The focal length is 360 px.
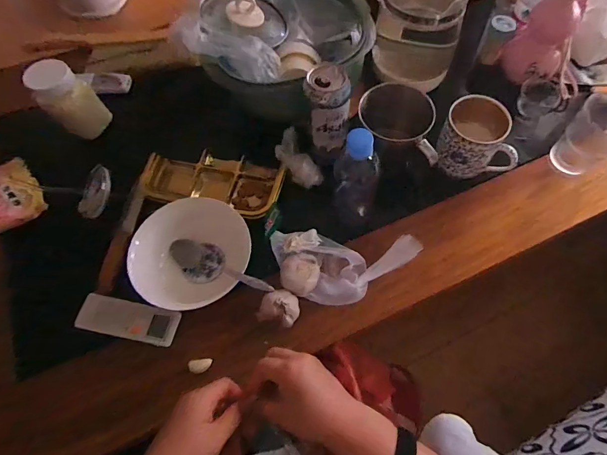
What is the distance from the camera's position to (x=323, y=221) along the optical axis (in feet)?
1.861

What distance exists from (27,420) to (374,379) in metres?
0.511

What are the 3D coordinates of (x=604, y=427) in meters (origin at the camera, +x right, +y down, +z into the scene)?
(0.446, 0.296, 0.492)

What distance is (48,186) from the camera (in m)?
0.641

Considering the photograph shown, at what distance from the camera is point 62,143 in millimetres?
648

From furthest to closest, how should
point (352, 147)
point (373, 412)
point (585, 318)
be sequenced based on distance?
1. point (585, 318)
2. point (352, 147)
3. point (373, 412)

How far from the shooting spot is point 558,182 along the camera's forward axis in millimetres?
574

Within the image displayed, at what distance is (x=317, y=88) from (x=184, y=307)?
1.102 ft

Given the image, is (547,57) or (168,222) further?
(547,57)

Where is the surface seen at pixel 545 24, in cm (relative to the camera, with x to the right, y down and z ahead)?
(41.3, -34.6, 57.7)

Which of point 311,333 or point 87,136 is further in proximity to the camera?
point 87,136

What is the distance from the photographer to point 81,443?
504 mm

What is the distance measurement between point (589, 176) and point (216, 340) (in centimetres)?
66.3

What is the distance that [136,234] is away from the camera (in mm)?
525

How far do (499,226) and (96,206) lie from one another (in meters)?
0.621

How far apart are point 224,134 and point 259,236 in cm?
42.2

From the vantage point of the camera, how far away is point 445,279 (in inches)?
20.36

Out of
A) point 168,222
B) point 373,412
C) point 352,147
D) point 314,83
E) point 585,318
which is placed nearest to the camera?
point 373,412

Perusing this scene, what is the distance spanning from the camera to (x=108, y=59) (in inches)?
30.23

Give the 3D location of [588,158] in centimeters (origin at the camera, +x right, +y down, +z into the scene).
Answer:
(48.8, -11.8, 57.1)

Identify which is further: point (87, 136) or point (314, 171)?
point (87, 136)

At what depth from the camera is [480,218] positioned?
1.837 ft

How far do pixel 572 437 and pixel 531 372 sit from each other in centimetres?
22.1
